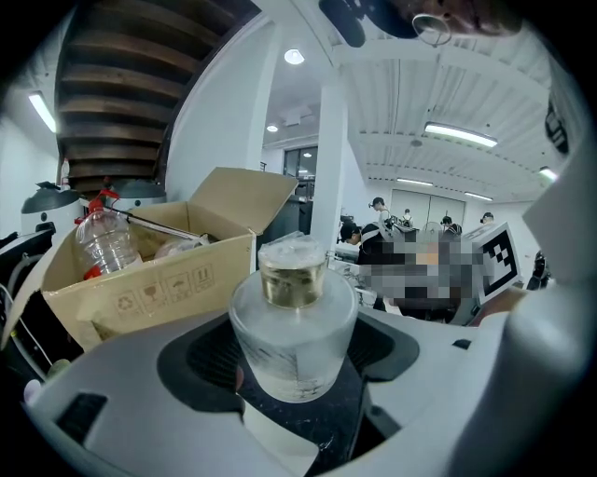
In camera coordinates, the surface at (351,309) has a depth of 7.2 cm.
From the camera's viewpoint, the closer of the surface at (301,279) and the surface at (374,157) is the surface at (301,279).
Of the surface at (323,128) and the surface at (198,291), nearest the camera position is the surface at (198,291).
The surface at (405,140) lies at roughly 210.6 cm from the camera.
Measured from the camera, the surface at (180,299) is 25.3 cm away.
A straight line from the surface at (351,309) to the surface at (405,140) would be 360.9 cm long.
